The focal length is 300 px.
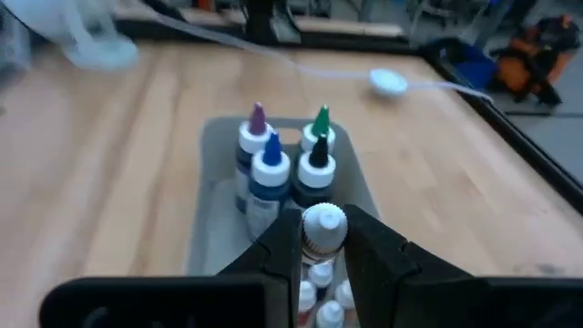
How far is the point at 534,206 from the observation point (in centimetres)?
36.0

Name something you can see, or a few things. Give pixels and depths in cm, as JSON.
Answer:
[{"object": "white-capped food coloring bottle", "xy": [323, 228], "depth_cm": 8.8}]

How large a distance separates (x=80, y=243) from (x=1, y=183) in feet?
0.39

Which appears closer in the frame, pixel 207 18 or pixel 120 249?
pixel 120 249

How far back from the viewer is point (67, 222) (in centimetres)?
27.0

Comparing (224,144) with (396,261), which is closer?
(396,261)

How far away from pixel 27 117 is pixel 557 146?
2.59m

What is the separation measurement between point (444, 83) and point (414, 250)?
1.936 ft

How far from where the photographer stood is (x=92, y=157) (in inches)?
13.02

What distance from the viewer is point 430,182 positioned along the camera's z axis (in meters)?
0.37

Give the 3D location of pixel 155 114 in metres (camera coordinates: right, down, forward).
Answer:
(-0.186, -0.070, 0.399)

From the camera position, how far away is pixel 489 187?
374 mm

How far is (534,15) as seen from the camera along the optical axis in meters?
3.15

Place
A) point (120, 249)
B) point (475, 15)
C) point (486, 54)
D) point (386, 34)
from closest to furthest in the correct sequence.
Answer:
point (120, 249) < point (386, 34) < point (486, 54) < point (475, 15)

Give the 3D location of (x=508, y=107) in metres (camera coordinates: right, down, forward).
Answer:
(1.664, -0.452, 2.258)

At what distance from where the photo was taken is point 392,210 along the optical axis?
327 millimetres

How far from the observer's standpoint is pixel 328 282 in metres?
0.23

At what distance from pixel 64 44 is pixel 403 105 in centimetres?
57.9
